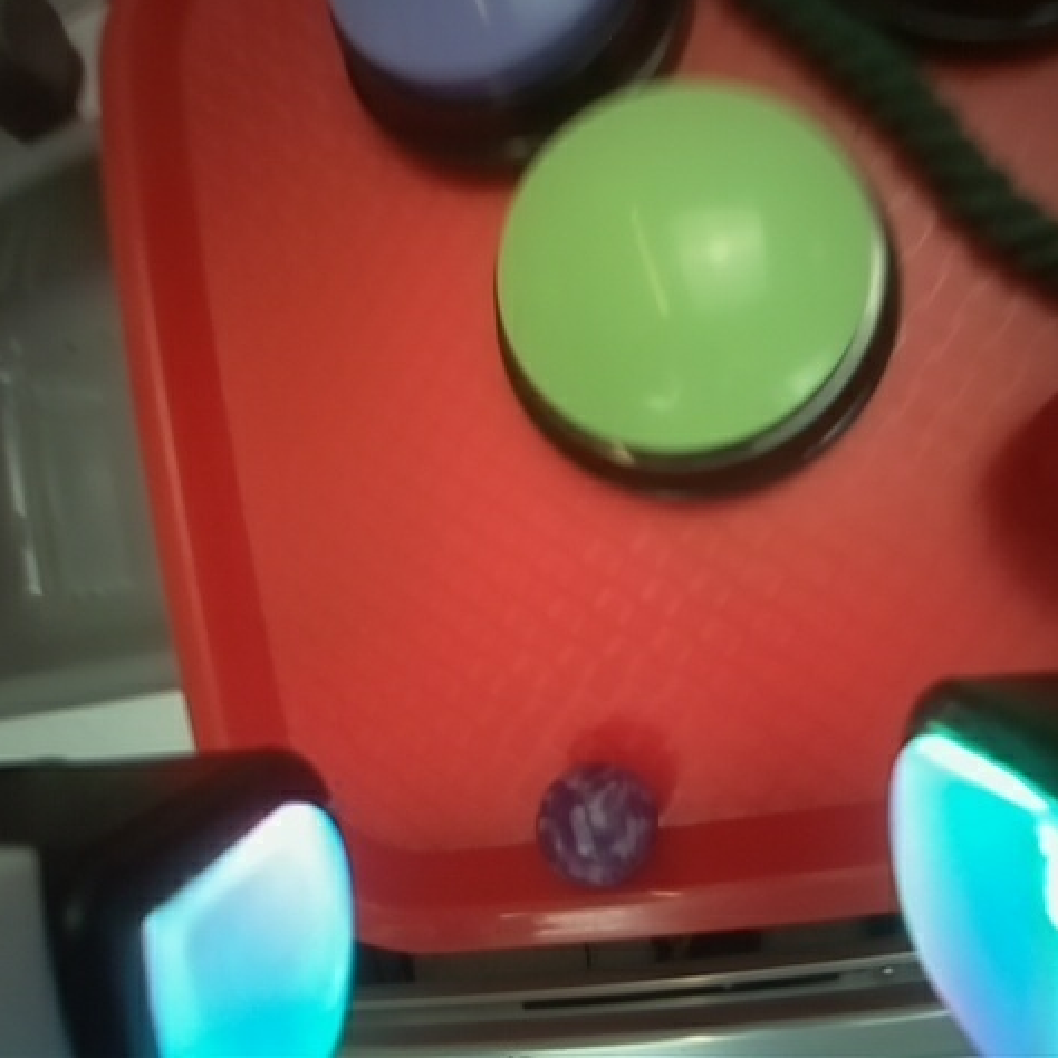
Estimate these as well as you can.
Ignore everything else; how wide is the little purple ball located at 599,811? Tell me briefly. Close to 2.4 cm.
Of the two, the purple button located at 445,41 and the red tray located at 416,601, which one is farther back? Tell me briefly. The red tray, by depth.
